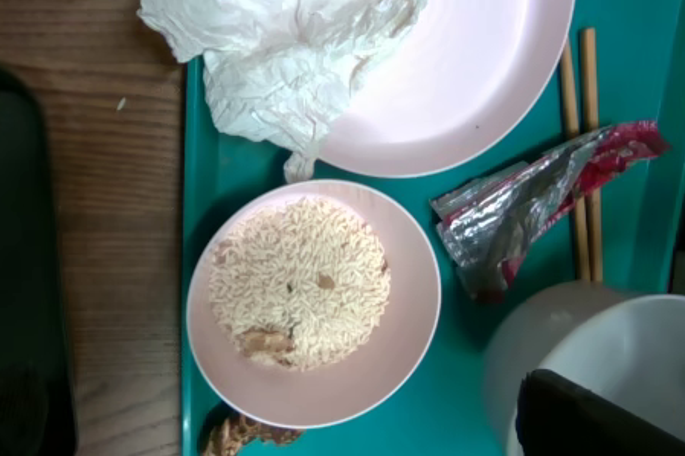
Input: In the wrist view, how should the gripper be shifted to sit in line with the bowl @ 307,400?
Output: 1.3 cm right; 12.1 cm down
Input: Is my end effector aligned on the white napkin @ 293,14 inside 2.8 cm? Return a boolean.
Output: false
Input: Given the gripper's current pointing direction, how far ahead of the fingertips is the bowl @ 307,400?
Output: 11.0 cm
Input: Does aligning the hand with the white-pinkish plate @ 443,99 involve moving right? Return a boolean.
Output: true
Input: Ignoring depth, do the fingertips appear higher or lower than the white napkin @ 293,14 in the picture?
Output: lower
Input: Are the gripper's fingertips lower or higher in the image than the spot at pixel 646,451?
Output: higher
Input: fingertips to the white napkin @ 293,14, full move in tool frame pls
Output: 0.5 cm right; 5.4 cm up; 17.5 cm forward
